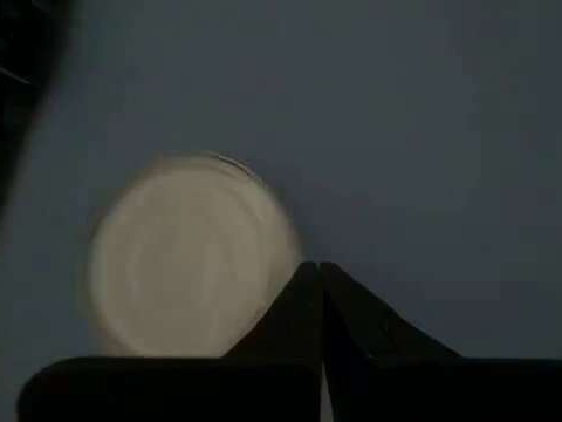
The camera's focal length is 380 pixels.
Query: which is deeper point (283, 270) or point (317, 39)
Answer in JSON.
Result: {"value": "point (317, 39)"}
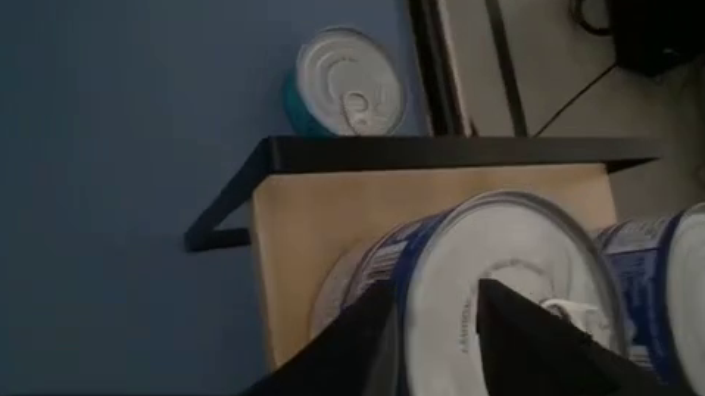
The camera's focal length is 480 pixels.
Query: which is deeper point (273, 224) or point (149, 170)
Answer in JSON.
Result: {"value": "point (149, 170)"}
